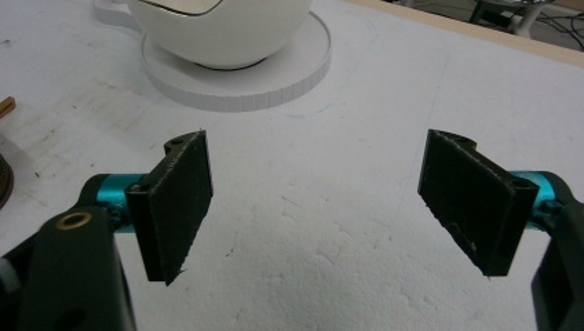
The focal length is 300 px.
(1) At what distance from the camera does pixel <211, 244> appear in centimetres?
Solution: 15.9
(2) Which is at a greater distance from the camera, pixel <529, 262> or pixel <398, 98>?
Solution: pixel <398, 98>
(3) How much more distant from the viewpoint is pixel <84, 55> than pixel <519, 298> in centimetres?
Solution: 11.8
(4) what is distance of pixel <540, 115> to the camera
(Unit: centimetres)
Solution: 23.4
